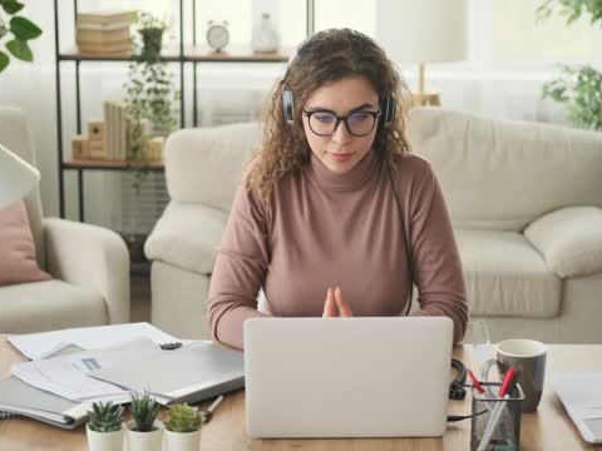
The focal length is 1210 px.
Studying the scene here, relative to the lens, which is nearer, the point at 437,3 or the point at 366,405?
the point at 366,405

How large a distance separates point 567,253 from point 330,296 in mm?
1860

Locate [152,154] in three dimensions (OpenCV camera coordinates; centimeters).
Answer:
(-58, -28, 475)

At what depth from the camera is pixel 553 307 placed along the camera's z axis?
3696mm

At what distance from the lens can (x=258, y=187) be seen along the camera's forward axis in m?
2.25

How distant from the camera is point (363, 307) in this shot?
2.21m

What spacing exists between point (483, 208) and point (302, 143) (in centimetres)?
203

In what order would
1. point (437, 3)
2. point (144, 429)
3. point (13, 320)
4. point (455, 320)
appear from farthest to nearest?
point (437, 3)
point (13, 320)
point (455, 320)
point (144, 429)

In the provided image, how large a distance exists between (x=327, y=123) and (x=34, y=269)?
1829 mm

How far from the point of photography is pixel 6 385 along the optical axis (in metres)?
1.89

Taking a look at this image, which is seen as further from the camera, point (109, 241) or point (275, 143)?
point (109, 241)

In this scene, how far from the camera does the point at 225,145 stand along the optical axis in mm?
4143

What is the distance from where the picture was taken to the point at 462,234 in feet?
13.4

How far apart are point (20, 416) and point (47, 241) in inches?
81.8

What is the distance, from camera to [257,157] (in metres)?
2.28

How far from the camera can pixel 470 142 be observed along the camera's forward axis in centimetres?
420

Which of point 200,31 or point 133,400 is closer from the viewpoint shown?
point 133,400

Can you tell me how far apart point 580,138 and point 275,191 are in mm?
2220

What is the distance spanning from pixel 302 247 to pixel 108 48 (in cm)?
266

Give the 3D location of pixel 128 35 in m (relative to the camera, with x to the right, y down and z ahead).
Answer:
(-0.67, -0.74, 4.72)

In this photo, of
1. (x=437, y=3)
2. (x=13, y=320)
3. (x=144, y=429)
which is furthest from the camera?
(x=437, y=3)

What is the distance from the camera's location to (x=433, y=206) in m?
2.24

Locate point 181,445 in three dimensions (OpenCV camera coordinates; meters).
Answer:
(-0.16, 0.29, 1.58)
